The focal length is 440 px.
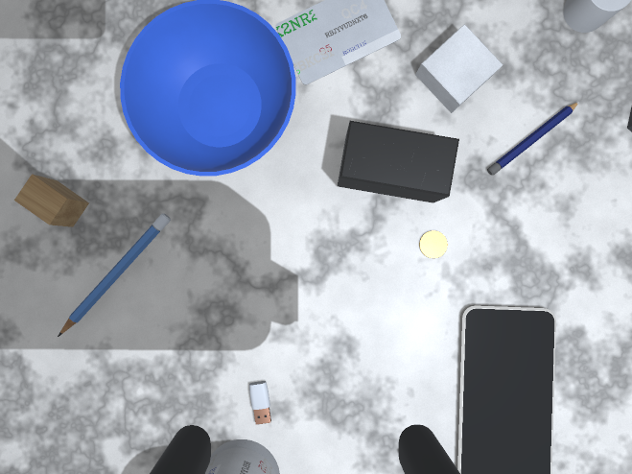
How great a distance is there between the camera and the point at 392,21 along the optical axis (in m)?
0.352

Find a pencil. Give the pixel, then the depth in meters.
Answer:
(116, 272), 0.341 meters

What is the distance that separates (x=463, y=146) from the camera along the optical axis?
350 millimetres

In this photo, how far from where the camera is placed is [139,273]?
0.349m

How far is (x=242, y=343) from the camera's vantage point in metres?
0.347

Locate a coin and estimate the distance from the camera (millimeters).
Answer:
(433,244), 346 millimeters

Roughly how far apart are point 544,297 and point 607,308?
49mm

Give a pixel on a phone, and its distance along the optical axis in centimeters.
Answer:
(506, 394), 33.7 centimeters

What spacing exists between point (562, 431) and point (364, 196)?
23.8cm

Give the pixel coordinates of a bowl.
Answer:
[207,87]

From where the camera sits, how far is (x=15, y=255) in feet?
1.146

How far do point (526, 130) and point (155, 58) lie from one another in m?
0.288

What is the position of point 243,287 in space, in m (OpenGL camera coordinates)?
(-0.058, -0.040, -0.348)

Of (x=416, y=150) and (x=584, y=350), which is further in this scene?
(x=584, y=350)

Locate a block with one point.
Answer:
(398, 162)

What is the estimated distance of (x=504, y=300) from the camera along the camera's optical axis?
347mm

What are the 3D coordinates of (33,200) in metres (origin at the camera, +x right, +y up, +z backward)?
(-0.207, 0.027, -0.319)

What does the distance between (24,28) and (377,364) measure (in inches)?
15.35

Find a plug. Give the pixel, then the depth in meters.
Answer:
(260, 402), 0.337 meters

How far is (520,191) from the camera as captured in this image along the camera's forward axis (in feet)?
1.145

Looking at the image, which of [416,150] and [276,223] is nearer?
[416,150]

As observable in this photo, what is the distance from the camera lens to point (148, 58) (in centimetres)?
32.3
